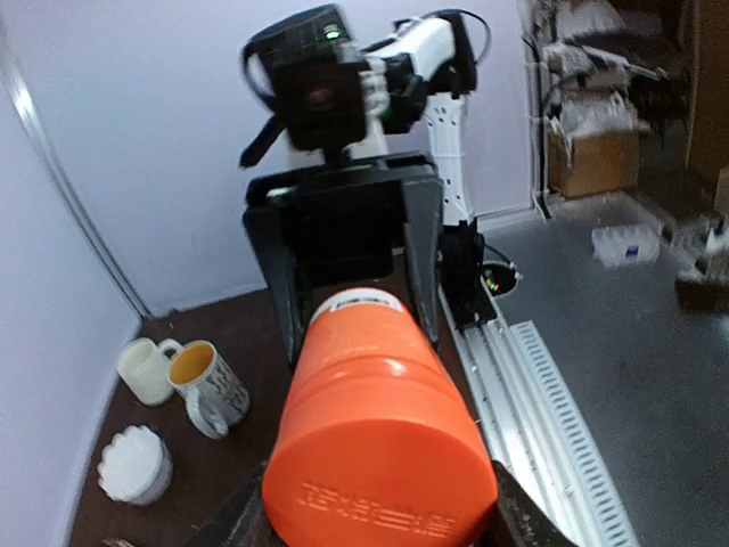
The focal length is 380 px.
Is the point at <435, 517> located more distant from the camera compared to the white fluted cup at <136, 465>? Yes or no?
no
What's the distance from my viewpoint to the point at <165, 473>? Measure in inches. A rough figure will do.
approx. 19 inches
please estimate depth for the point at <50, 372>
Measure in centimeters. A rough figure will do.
approx. 54 centimeters
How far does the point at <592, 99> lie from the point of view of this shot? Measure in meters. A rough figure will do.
approx. 0.67 meters
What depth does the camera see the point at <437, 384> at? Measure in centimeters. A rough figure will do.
approx. 8 centimeters
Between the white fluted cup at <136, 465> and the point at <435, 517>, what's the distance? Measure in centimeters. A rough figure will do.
approx. 63 centimeters
